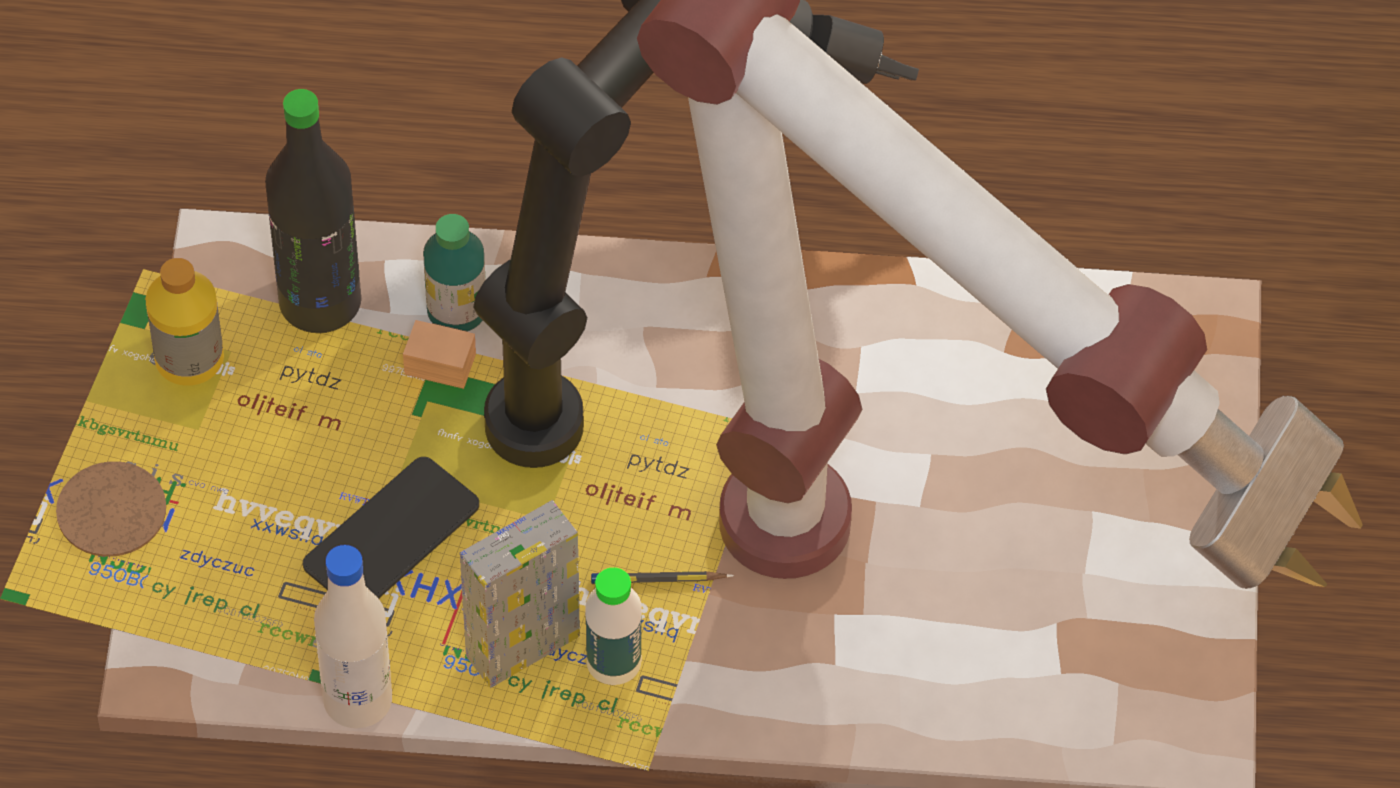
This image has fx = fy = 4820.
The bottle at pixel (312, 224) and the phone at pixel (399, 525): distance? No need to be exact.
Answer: 1 ft
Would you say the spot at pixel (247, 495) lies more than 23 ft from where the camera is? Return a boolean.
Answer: False
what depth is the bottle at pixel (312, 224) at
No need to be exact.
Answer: 14 ft
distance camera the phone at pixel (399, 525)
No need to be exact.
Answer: 14 ft
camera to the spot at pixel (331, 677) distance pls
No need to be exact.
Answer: 13 ft
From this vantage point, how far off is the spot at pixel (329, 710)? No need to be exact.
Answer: 14 ft
